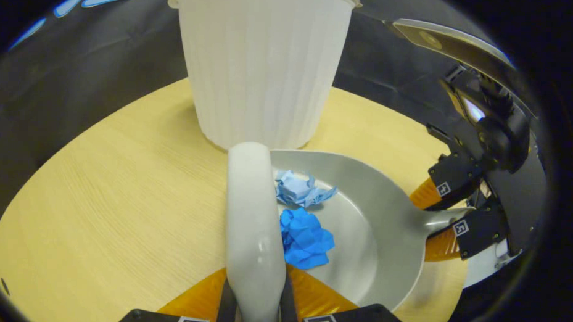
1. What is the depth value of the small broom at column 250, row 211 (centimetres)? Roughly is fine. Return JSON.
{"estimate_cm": 12}
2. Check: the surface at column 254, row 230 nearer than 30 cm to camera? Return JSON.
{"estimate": true}
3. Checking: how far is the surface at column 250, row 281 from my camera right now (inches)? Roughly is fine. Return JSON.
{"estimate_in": 3}
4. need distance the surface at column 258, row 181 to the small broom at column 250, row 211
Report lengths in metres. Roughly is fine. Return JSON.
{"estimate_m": 0.03}
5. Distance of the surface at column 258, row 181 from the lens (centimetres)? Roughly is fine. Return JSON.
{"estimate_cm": 13}
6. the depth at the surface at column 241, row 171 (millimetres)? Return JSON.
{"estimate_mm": 137}
